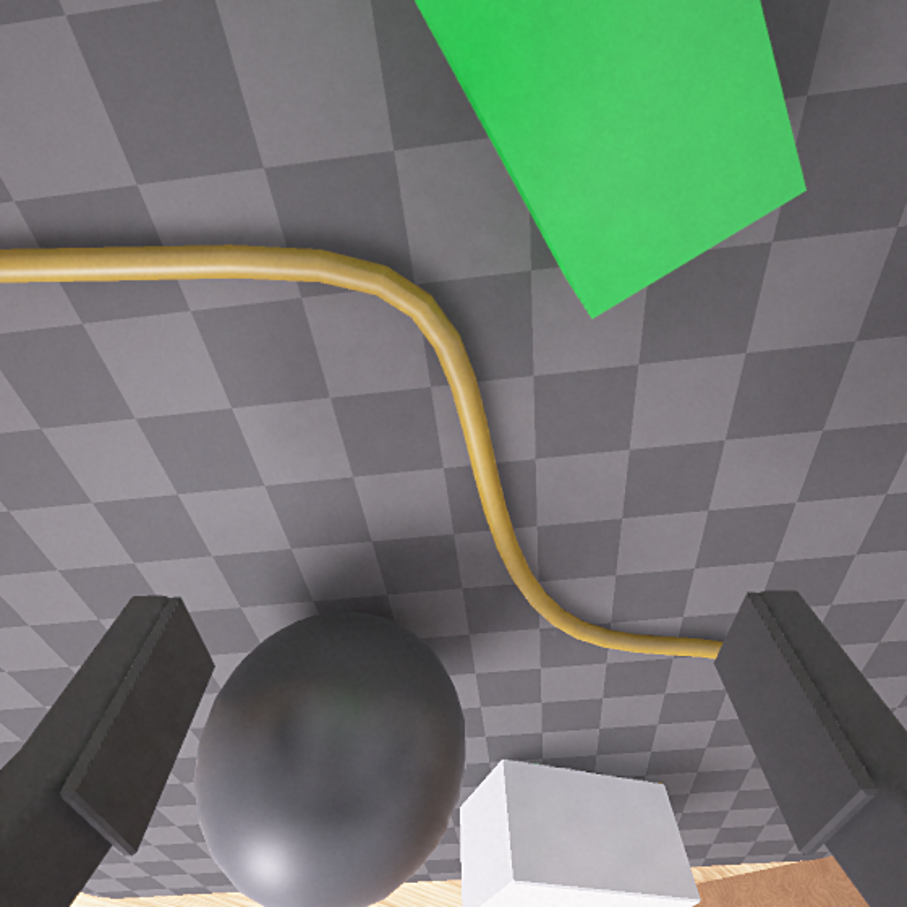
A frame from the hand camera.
From the fingertips, how far forward (along the gripper axis) is the block at column 570, row 841? Give it in millimeters.
17

How far sideways must you move the gripper to be aligned with the ball at column 331, row 763? Give it in millimeters.
left 26

How much reach is still needed along the approach axis to get level with the surface at column 290, row 535? Give it in millimeters.
40

